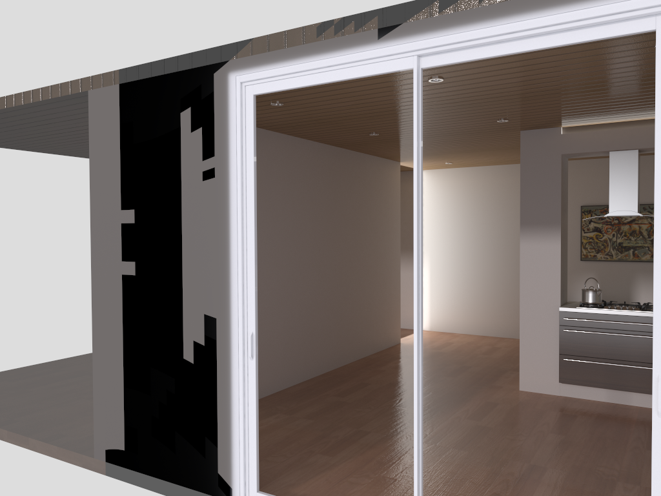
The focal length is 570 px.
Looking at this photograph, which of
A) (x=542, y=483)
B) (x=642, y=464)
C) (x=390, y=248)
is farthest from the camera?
(x=390, y=248)

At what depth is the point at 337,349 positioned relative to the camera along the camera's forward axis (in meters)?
7.02

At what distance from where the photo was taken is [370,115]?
5091 mm

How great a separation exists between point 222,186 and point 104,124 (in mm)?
1208

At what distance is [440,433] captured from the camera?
4715 mm

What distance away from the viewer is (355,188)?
7.37m

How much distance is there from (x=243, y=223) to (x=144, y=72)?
1317mm

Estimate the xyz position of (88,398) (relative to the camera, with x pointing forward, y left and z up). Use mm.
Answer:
(5787, 2450, -1517)

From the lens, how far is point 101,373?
13.7ft

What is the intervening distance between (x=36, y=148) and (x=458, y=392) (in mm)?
5713

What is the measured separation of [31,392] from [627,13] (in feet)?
20.4

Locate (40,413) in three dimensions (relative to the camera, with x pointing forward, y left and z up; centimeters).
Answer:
(531, 269, -153)

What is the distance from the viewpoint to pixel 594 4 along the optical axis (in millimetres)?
2398

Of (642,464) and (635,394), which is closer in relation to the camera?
(642,464)

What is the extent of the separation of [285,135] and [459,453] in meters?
3.55

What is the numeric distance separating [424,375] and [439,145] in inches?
108

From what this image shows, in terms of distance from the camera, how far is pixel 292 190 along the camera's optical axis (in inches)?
243

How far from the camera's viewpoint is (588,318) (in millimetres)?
5553

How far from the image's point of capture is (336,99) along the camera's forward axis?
4.49m

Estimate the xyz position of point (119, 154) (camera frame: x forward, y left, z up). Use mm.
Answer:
(3997, 1472, 651)

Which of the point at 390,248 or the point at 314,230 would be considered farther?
the point at 390,248

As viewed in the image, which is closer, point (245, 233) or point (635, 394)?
point (245, 233)

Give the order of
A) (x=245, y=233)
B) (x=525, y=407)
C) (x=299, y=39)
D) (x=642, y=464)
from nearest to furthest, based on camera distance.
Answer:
(x=299, y=39) < (x=245, y=233) < (x=642, y=464) < (x=525, y=407)
